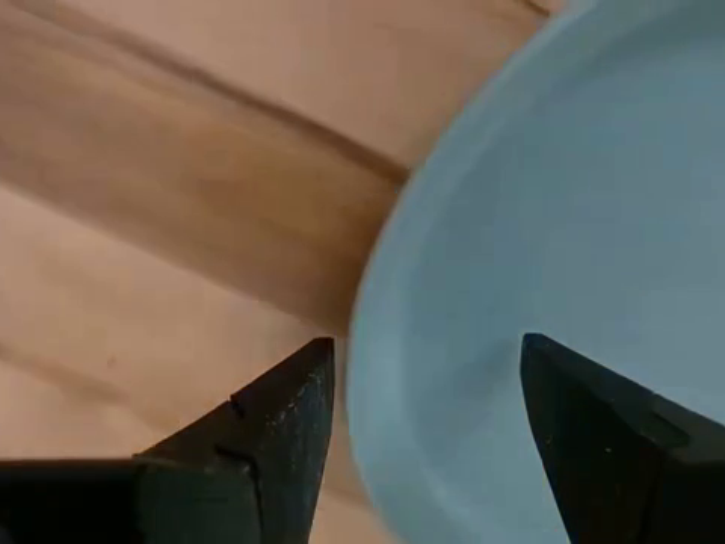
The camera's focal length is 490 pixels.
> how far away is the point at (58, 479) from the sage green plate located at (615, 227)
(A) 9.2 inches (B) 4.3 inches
B
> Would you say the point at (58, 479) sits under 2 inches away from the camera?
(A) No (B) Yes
B
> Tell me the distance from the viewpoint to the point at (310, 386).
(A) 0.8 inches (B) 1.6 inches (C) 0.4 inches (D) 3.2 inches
D
